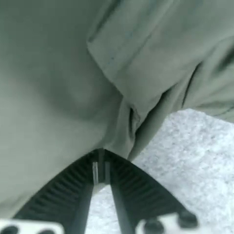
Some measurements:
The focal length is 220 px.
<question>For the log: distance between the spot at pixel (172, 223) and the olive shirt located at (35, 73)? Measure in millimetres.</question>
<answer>Approximately 95 millimetres.</answer>
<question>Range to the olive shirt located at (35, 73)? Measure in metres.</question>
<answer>Approximately 0.116 metres.</answer>
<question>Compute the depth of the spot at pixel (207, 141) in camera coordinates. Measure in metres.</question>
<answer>Approximately 0.156 metres.</answer>
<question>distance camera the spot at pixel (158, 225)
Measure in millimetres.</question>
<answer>Approximately 74 millimetres.</answer>
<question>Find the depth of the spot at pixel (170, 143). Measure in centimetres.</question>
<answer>Approximately 15.5 centimetres.</answer>
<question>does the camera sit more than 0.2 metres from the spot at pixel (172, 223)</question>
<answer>Nope.</answer>
